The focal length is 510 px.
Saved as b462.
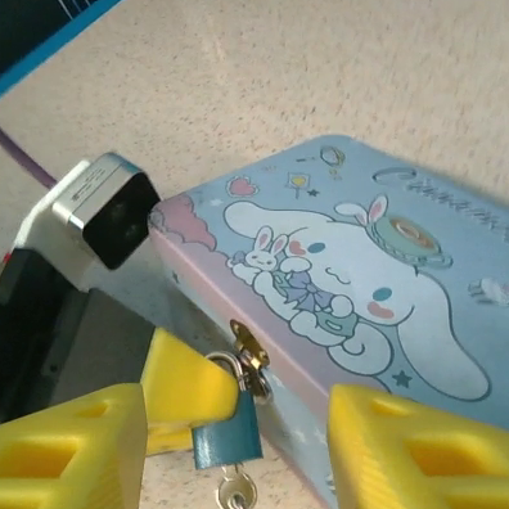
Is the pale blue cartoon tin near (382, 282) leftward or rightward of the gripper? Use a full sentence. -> Aligning the TCP with the pale blue cartoon tin near (382, 282) requires a shift to the right.
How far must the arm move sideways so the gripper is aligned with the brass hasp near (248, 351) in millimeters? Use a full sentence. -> The off-center distance of the brass hasp near (248, 351) from the gripper centerline is 5 mm right.
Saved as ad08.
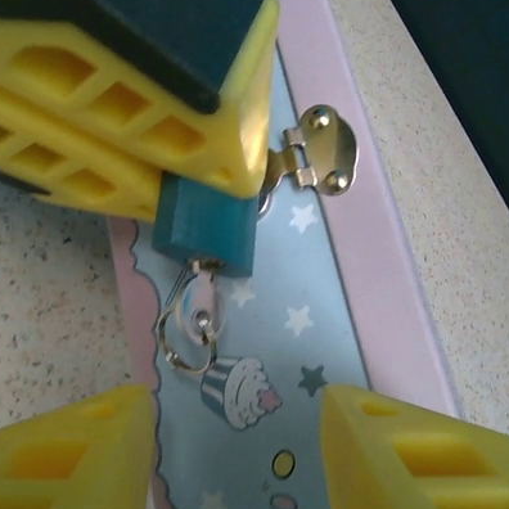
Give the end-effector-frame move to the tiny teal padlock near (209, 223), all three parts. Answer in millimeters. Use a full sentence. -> The move that takes the tool tip to the tiny teal padlock near (209, 223), in its own frame, is 6 mm left, 27 mm up and 23 mm forward.
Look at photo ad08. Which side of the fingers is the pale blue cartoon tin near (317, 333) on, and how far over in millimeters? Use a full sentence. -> I need to move sideways to line up with the pale blue cartoon tin near (317, 333), and the move is 18 mm right.
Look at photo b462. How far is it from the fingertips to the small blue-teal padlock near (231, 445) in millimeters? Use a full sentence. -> The Euclidean distance from the gripper fingertips to the small blue-teal padlock near (231, 445) is 99 mm.
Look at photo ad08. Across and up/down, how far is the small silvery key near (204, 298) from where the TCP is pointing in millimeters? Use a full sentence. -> Centering the claw on the small silvery key near (204, 298) means moving it 8 mm left and 2 mm up.
